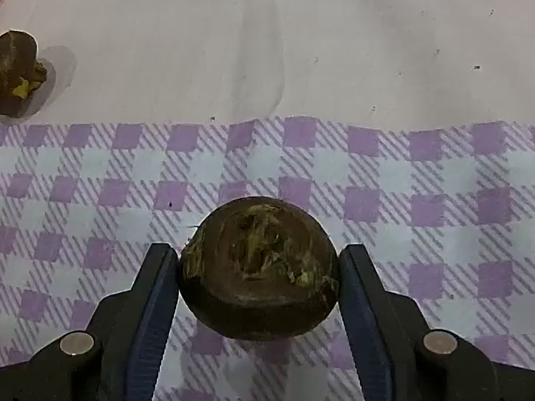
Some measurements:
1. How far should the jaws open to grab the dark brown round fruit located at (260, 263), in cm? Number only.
3.7
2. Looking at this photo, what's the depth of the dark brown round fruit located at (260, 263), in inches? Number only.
4.0
